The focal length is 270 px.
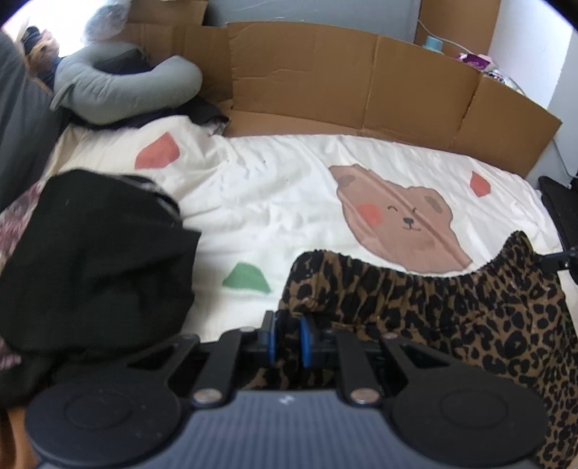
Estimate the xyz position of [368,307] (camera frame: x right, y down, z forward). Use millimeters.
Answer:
(52, 38, 171)

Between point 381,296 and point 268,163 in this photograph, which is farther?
point 268,163

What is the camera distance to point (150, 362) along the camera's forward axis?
75mm

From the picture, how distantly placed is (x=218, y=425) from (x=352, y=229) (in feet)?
0.890

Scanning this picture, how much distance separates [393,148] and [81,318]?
0.501 meters

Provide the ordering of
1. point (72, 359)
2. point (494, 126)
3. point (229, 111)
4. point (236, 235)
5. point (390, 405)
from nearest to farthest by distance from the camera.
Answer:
point (390, 405) → point (72, 359) → point (236, 235) → point (494, 126) → point (229, 111)

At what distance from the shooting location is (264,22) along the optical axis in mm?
367

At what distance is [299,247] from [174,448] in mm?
247

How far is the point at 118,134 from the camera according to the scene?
34.7 cm

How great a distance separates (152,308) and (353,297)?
6.24 inches

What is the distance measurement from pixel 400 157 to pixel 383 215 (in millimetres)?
171

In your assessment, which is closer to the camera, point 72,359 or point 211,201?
point 72,359

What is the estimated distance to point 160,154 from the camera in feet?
1.092

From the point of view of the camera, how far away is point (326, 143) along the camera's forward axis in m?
0.421

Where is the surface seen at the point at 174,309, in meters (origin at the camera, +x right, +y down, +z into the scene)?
(-0.098, 0.051, 0.215)

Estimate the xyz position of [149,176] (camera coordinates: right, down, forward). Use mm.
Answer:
(-185, -99, 318)

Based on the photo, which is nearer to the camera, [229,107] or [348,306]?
[348,306]

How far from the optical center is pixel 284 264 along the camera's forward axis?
26.8 cm

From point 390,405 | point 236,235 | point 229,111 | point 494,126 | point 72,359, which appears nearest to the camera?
point 390,405

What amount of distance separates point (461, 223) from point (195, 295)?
0.342m

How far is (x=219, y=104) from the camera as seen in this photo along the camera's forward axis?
1.808ft

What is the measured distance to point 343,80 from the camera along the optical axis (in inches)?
17.40

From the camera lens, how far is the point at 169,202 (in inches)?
11.19
